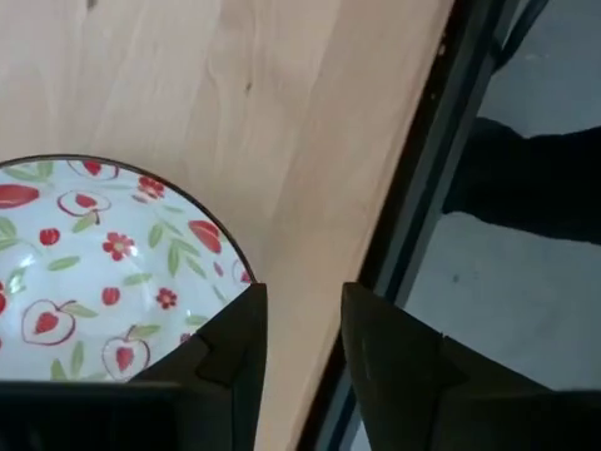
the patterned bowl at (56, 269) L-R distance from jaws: left: 9.1cm
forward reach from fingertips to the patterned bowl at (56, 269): 5.2cm
